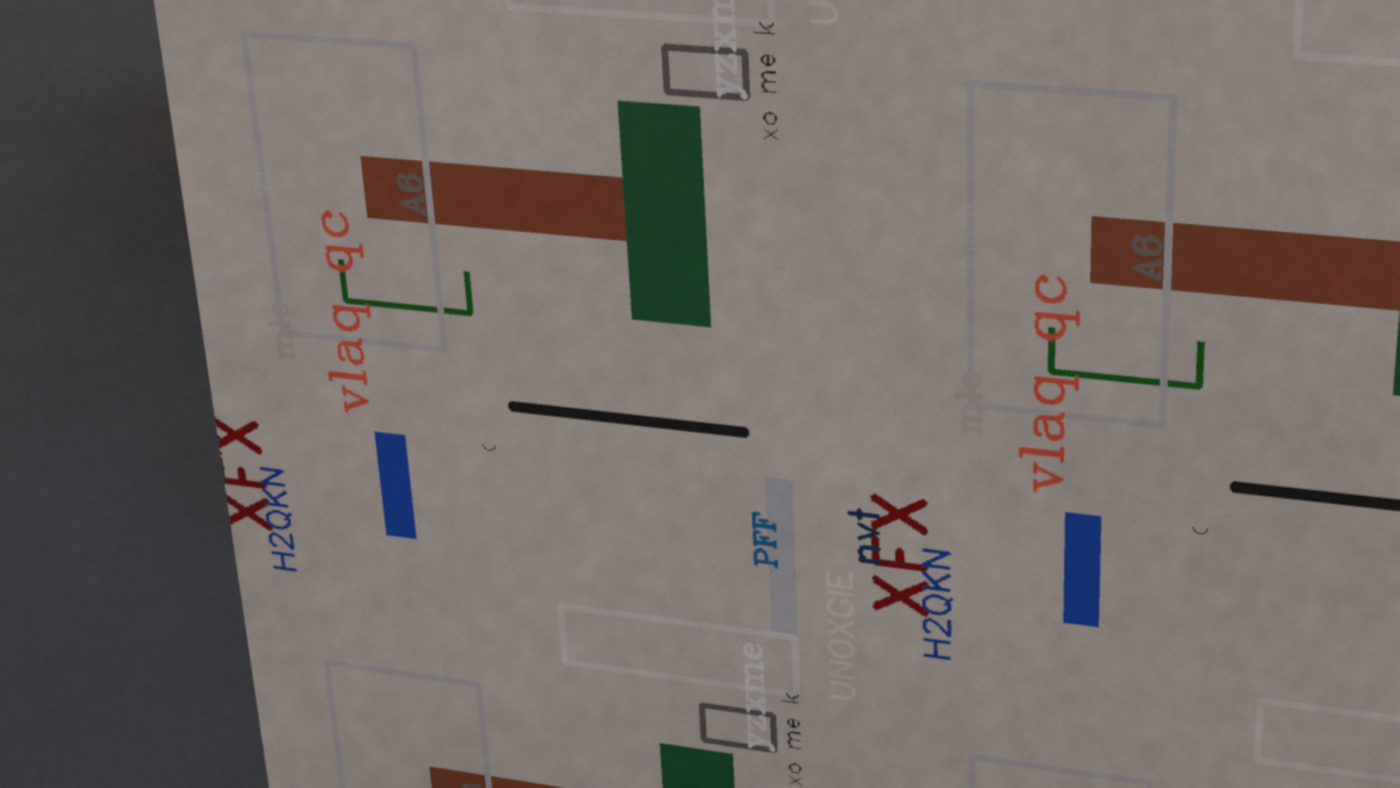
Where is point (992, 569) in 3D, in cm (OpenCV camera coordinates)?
(4.2, 2.5, 38.0)

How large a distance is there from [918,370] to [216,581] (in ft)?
1.027

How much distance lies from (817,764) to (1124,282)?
9.6 cm

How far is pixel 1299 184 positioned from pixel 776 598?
102 millimetres

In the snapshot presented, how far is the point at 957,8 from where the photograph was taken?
0.344m

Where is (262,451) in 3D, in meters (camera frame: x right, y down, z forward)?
(-0.068, 0.009, 0.413)

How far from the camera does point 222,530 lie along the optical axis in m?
0.664

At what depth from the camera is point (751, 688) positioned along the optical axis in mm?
403

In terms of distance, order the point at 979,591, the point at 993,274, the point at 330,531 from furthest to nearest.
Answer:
the point at 330,531 > the point at 979,591 > the point at 993,274

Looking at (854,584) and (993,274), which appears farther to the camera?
(854,584)

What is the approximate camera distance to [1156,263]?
35.1 centimetres

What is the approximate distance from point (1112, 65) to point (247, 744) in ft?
1.003

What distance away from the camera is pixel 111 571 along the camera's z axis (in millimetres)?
649

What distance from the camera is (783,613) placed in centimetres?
39.5

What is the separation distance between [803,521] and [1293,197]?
0.088m

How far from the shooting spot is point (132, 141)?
35.85 inches

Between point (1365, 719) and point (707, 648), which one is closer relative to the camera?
point (1365, 719)

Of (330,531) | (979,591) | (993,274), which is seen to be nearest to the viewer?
(993,274)

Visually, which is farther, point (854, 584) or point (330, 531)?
point (330, 531)

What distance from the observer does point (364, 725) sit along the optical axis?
0.432m

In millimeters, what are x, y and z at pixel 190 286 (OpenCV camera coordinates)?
(-153, -32, 799)

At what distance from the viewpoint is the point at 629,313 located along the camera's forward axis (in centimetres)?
38.1
